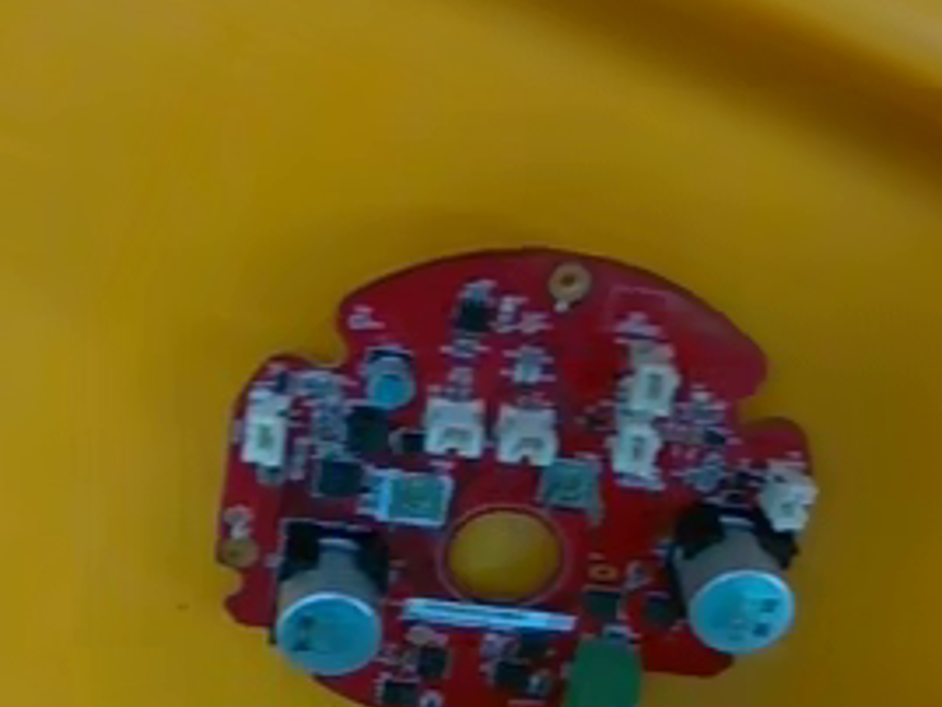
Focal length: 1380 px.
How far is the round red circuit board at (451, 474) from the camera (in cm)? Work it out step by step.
True span ≈ 8.9 cm
Edges: (232, 416), (794, 566)
Span in pixels = √((794 − 232)² + (566 − 416)²) = 582 px
Depth = focal length × true span / span in pixels = 1380 × 8.9 / 582 = 21.1 cm
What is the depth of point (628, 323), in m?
0.20
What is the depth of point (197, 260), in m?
0.21
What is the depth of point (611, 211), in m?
0.21
